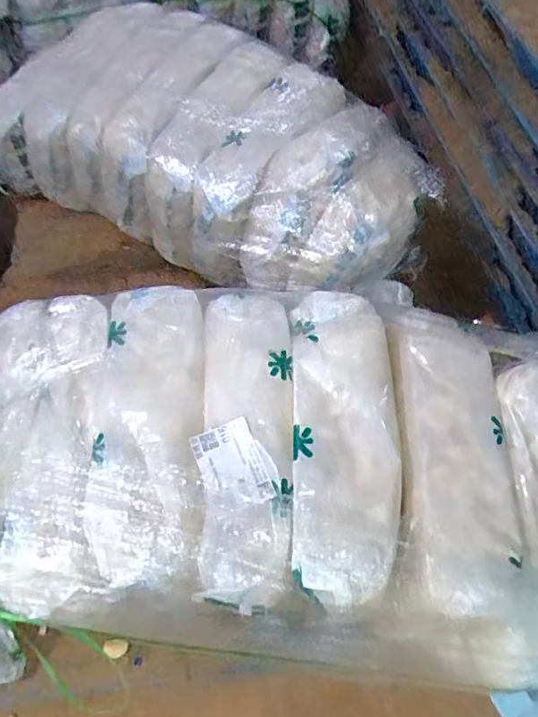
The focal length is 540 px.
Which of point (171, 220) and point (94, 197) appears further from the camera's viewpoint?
point (94, 197)

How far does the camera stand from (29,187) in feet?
2.654

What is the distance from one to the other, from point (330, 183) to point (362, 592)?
0.417 metres

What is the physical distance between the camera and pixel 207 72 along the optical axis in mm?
681

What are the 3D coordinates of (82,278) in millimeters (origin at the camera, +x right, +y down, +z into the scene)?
(-262, -112, 757)

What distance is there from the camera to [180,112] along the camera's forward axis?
628mm

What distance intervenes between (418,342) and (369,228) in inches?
6.91

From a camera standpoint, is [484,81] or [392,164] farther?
[484,81]

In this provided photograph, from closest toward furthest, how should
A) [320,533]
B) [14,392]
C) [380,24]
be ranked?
[320,533] < [14,392] < [380,24]

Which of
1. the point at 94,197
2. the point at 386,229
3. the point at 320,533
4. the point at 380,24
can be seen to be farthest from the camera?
the point at 380,24

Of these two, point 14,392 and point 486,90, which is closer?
point 14,392

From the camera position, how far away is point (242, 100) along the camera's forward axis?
2.174 ft

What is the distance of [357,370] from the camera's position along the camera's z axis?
1.513 ft

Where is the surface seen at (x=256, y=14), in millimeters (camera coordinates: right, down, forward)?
(-22, -576, 886)

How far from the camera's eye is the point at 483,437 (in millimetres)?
466

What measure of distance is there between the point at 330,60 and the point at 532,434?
0.808 metres

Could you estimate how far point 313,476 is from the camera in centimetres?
42.4

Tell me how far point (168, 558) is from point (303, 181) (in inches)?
16.24

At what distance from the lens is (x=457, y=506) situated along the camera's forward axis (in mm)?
438

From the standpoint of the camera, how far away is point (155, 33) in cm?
70.5

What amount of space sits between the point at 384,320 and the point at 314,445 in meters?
0.137

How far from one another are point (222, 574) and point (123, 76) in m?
0.615

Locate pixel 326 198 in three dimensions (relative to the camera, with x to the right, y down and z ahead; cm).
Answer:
(6.5, -18.0, 60.3)
